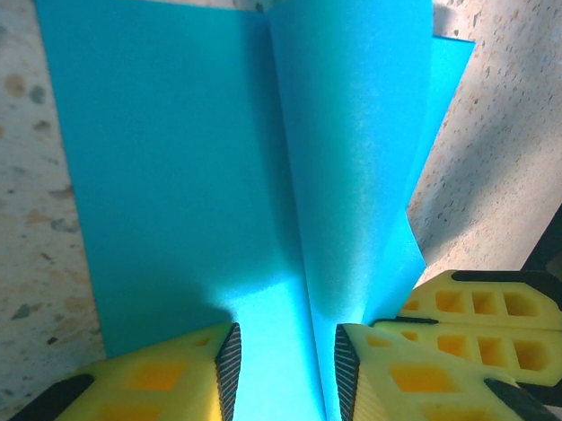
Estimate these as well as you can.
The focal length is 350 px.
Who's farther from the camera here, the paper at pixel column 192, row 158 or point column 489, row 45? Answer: point column 489, row 45
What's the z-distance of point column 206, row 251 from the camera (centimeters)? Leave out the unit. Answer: 7.3
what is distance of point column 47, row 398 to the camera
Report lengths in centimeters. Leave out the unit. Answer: 5.6
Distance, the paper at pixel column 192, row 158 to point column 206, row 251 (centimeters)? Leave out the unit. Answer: 2.1
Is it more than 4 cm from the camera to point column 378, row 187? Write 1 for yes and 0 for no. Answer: 1
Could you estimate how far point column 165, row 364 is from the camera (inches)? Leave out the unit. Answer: 2.7
